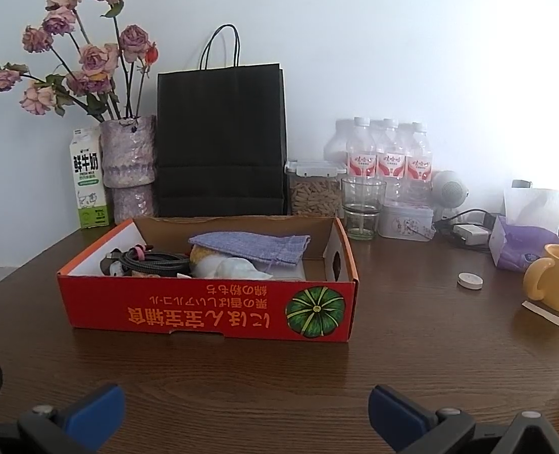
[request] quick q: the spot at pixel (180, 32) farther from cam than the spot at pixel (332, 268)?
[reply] yes
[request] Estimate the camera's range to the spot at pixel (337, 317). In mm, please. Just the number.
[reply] 365
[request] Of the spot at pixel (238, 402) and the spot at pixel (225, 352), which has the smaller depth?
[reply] spot at pixel (238, 402)
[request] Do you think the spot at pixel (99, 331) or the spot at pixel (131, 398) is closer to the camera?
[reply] spot at pixel (131, 398)
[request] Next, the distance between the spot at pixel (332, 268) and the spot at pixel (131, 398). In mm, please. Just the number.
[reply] 310
